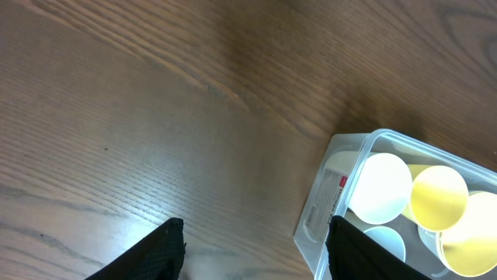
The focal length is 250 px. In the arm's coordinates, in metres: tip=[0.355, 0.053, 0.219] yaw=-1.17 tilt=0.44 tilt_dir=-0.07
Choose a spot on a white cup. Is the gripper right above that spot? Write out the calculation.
White cup: at (380, 198)
Going straight down, the gripper lands at: (211, 155)
Offset right in the image ~ 0.178 m
Offset up in the image ~ -0.039 m
Image right, in the arm's axes = (cos(yaw), sin(yaw)) = (cos(-1.17), sin(-1.17)) = (0.390, -0.921)
Image up, in the arm's axes = (-sin(yaw), cos(yaw)) = (0.921, 0.390)
Move = offset right * image right + offset up * image up = 0.178 * (0.390, -0.921) + (-0.039) * (0.921, 0.390) = (0.034, -0.179) m
Target = tip + move = (0.355, 0.053) + (0.034, -0.179) = (0.389, -0.126) m
Distance to move = sqrt(0.034**2 + (-0.179)**2) = 0.182 m
Lined up (within 0.02 m)? 0.182 >= 0.02, so no
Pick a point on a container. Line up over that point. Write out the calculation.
Container: at (331, 190)
Going straight down, the gripper lands at: (211, 155)
Offset right in the image ~ 0.132 m
Offset up in the image ~ -0.035 m
Image right, in the arm's axes = (cos(yaw), sin(yaw)) = (cos(-1.17), sin(-1.17)) = (0.390, -0.921)
Image up, in the arm's axes = (-sin(yaw), cos(yaw)) = (0.921, 0.390)
Move = offset right * image right + offset up * image up = 0.132 * (0.390, -0.921) + (-0.035) * (0.921, 0.390) = (0.019, -0.135) m
Target = tip + move = (0.355, 0.053) + (0.019, -0.135) = (0.374, -0.082) m
Distance to move = sqrt(0.019**2 + (-0.135)**2) = 0.136 m
Lined up before moving (within 0.02 m)? 0.136 >= 0.02, so no
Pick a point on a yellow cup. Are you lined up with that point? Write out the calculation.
Yellow cup: at (436, 208)
Going straight down, the gripper lands at: (211, 155)
Offset right in the image ~ 0.258 m
Offset up in the image ~ -0.058 m
Image right, in the arm's axes = (cos(yaw), sin(yaw)) = (cos(-1.17), sin(-1.17)) = (0.390, -0.921)
Image up, in the arm's axes = (-sin(yaw), cos(yaw)) = (0.921, 0.390)
Move = offset right * image right + offset up * image up = 0.258 * (0.390, -0.921) + (-0.058) * (0.921, 0.390) = (0.047, -0.260) m
Target = tip + move = (0.355, 0.053) + (0.047, -0.260) = (0.402, -0.207) m
Distance to move = sqrt(0.047**2 + (-0.260)**2) = 0.264 m
Lined up (within 0.02 m)? 0.264 >= 0.02, so no
